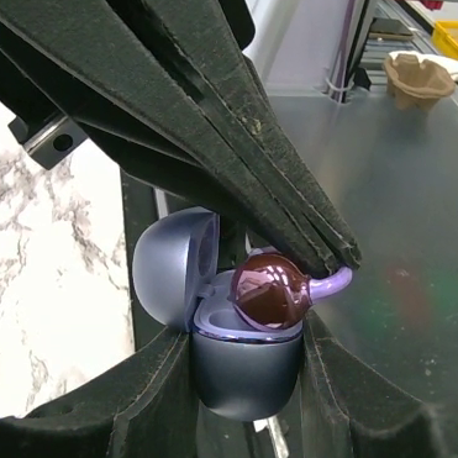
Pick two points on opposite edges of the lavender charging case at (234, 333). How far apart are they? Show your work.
Physical size ~ 5.4 cm
Opposite edges: (162, 218), (281, 409)
Size in pixels = sqrt((281 - 162)**2 + (409 - 218)**2) = 225 px
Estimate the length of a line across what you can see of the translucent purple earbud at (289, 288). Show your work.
Physical size ~ 1.4 cm
Opposite edges: (281, 329), (294, 266)
Size in pixels = sqrt((294 - 281)**2 + (329 - 266)**2) = 64 px
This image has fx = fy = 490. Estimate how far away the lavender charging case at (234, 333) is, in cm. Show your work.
Depth = focal length * physical size / size in pixels = 490 * 5.4 / 225 = 11.8 cm
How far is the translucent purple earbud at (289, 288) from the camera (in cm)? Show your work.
Depth = focal length * physical size / size in pixels = 490 * 1.4 / 64 = 10.7 cm
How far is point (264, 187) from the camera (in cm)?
10.2
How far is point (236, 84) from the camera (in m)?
0.096
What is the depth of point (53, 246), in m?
0.462
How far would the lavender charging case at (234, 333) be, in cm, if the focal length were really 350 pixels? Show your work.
Depth = focal length * physical size / size in pixels = 350 * 5.4 / 225 = 8.4 cm
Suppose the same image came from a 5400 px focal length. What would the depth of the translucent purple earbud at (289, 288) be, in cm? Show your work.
Depth = focal length * physical size / size in pixels = 5400 * 1.4 / 64 = 118.1 cm
